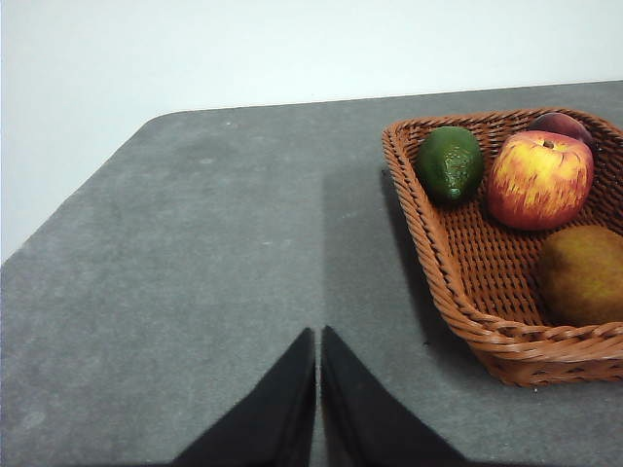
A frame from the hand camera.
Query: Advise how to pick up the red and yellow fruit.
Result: Come down from above and grip it gently around its sides, keeping clear of the fruit next to it and the basket rim.
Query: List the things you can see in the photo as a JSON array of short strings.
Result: ["wicker basket", "dark green oval fruit", "red and yellow apple-like fruit", "dark purple round fruit", "brownish rounded fruit", "grey tabletop", "dark gripper tips"]
Query: how far away is the green avocado located at (x=450, y=161) from the camera in this shot
Round it. Tell me briefly.
Result: Approximately 14 inches.
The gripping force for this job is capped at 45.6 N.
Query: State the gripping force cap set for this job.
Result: 45.6 N
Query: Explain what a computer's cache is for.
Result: A cache keeps recently or often used data close at hand so the computer can get to it faster.
Query: What's the distance from my viewpoint to the dark plum located at (x=564, y=123)? Round it. Tell me briefly.
Result: Estimated at 14 inches.
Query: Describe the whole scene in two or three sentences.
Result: A brown woven basket holding several pieces of fruit sits on the right side of a grey, speckled tabletop. The rest of the surface is empty, with a plain pale wall behind it. Dark, pointed gripper tips reach in from the bottom edge.
Query: Of the two, the spot at pixel (x=381, y=38) and the red-yellow apple located at (x=540, y=179), which is closest to the camera? Answer in a sentence.
Result: That's the red-yellow apple located at (x=540, y=179).
Query: How far would I have to move to get from the wicker basket located at (x=448, y=282) to the dark plum located at (x=564, y=123) in a straight line? Round it. Tell me briefly.
Result: 9 inches or so.
